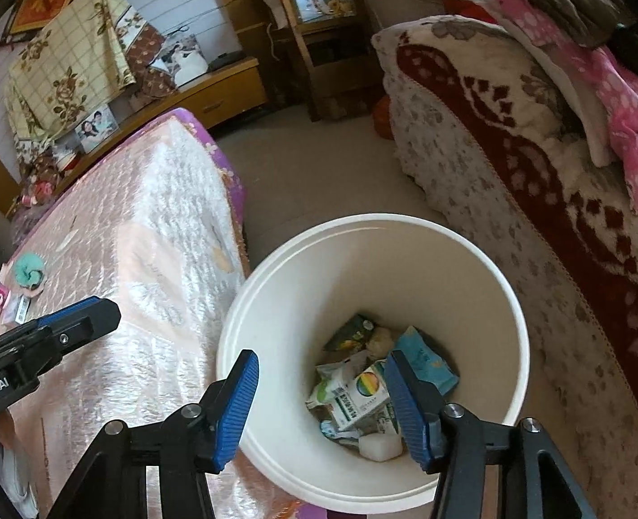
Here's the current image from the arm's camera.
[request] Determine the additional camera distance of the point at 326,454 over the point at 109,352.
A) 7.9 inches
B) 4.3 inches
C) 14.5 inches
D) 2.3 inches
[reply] B
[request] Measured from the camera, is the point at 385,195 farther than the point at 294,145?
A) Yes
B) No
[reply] B
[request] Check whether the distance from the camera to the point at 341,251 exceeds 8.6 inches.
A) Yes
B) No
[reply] A
